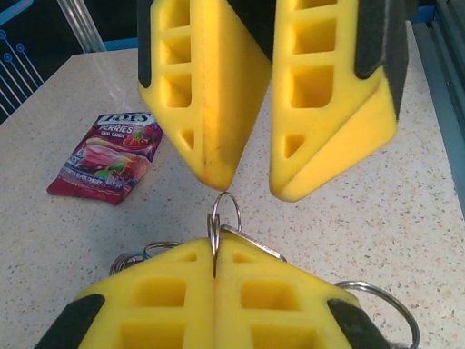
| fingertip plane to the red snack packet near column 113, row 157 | 0.321 metres |
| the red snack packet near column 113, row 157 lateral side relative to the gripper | Left |
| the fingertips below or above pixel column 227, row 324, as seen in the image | Above |
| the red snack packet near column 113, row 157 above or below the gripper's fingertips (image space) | Above |
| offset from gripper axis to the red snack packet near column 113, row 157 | Left by 0.133 metres, down by 0.166 metres |
